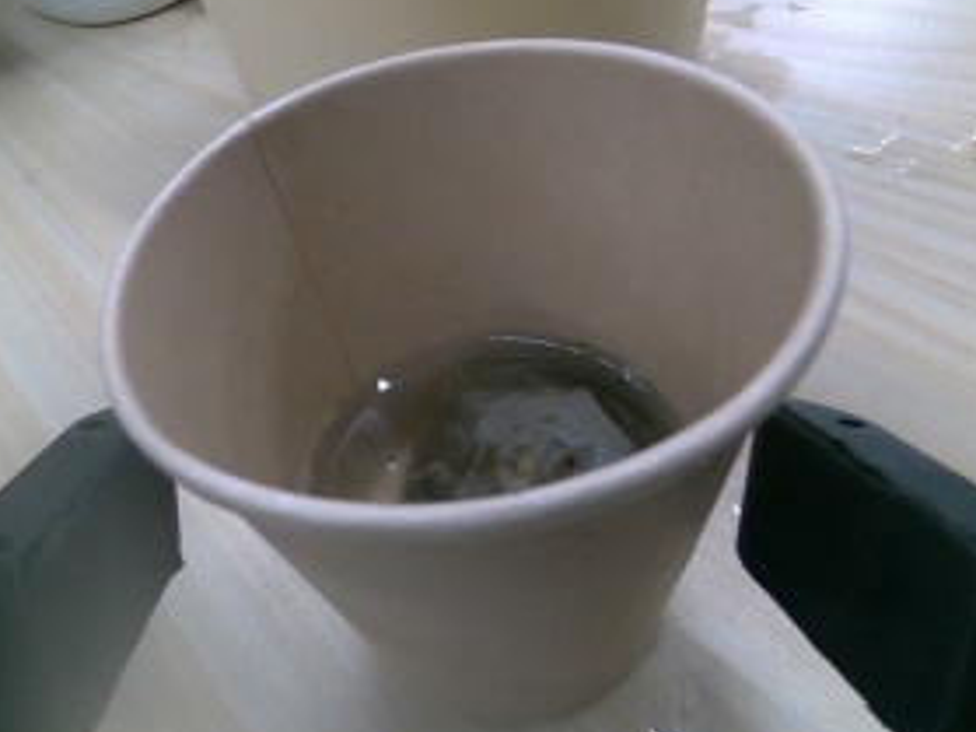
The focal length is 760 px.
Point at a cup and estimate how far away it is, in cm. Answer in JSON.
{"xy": [306, 22], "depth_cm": 18.3}
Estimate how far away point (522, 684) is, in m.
0.10
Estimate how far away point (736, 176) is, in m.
0.09
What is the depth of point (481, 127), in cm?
10.7
